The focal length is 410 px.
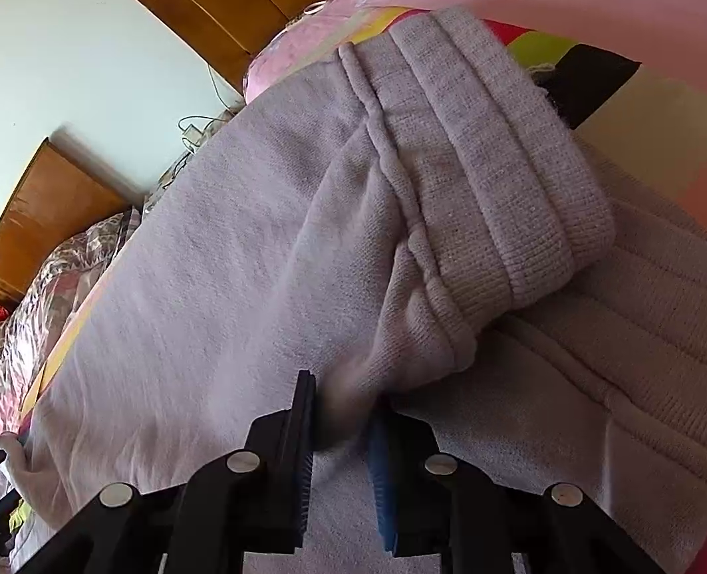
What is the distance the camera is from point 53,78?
3.501ft

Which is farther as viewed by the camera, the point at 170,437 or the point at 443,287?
the point at 170,437

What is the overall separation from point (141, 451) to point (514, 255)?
0.704 ft

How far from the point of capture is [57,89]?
1.097 m

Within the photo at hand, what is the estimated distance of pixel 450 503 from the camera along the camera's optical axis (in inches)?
2.62

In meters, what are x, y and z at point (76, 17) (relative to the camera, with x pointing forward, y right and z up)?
(0.972, -0.969, 0.960)

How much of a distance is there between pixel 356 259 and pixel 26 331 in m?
1.653

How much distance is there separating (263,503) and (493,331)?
0.272 ft

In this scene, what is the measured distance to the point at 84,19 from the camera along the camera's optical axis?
992mm

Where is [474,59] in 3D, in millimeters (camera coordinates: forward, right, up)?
(123, 43, 78)

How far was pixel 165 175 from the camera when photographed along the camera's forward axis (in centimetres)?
142.4

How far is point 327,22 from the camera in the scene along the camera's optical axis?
34.57 inches

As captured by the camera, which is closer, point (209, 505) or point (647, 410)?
point (209, 505)

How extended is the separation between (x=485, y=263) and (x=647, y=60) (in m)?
0.327

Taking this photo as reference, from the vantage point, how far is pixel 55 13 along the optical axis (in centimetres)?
92.3

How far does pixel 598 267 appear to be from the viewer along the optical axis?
4.26 inches

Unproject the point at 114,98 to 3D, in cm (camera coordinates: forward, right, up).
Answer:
(121.9, -87.9, 69.9)

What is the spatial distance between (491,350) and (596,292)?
0.037 metres

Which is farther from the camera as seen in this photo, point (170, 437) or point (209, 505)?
point (170, 437)

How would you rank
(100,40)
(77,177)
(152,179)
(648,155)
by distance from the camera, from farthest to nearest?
1. (152,179)
2. (77,177)
3. (100,40)
4. (648,155)

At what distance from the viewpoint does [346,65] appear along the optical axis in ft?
0.487

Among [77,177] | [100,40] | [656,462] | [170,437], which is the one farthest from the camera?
[77,177]
